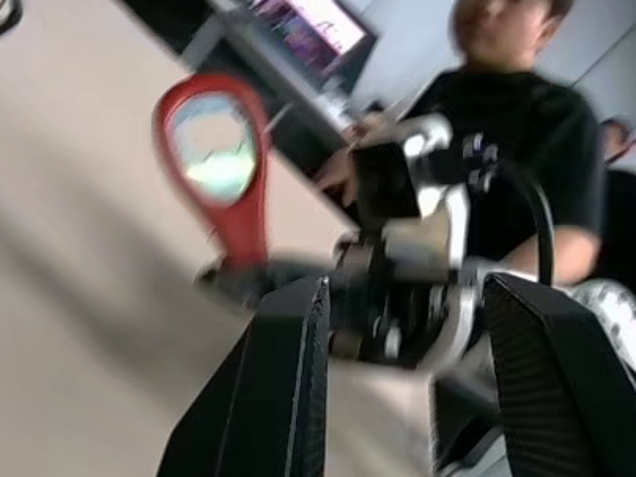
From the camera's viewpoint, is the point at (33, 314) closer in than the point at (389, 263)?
Yes.
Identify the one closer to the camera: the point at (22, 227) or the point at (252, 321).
point at (252, 321)
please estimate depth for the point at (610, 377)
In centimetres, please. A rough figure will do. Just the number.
6
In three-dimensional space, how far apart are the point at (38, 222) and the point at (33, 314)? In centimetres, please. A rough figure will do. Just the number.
5
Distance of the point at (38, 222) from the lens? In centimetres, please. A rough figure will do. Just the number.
25
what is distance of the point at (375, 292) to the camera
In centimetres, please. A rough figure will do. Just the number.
25
